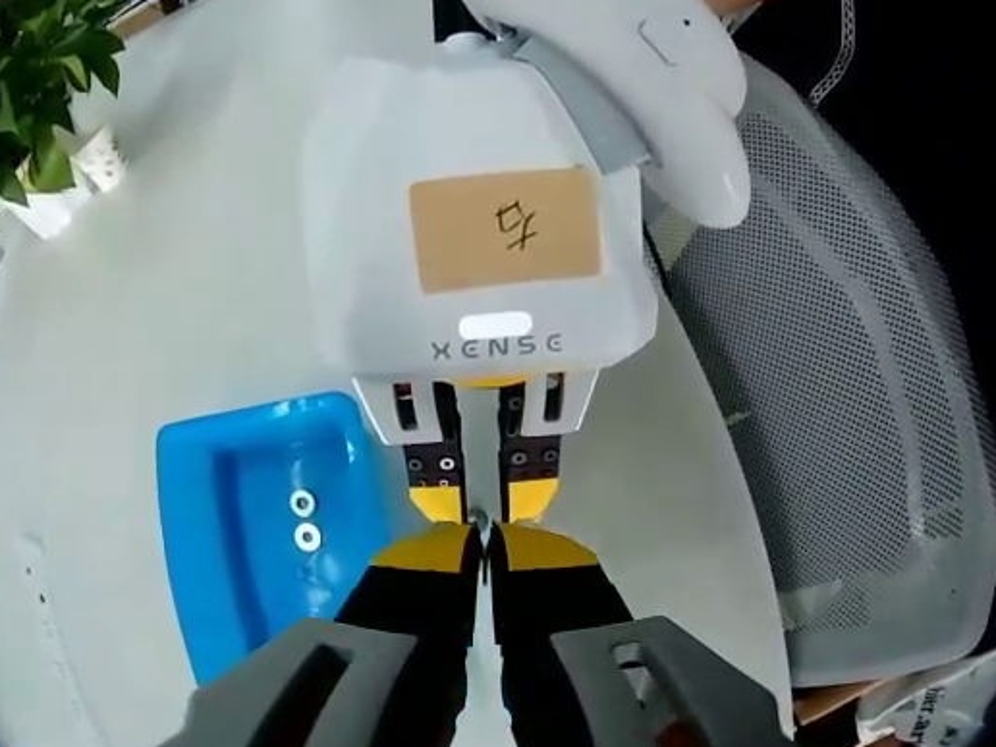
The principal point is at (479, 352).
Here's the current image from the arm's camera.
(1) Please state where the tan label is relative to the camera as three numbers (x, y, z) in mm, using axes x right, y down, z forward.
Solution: (3, -14, 51)
